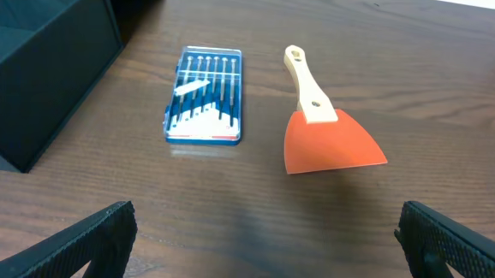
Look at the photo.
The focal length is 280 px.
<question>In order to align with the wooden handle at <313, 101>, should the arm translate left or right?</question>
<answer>From what I can see, right.</answer>
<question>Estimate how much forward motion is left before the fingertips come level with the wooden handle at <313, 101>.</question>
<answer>It's 20.7 cm.</answer>
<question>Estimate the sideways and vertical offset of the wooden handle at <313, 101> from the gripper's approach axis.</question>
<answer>Shift 5.1 cm right and 3.1 cm down.</answer>
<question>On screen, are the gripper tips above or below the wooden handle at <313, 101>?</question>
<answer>The gripper tips appear below the wooden handle at <313, 101> in the camera image.</answer>
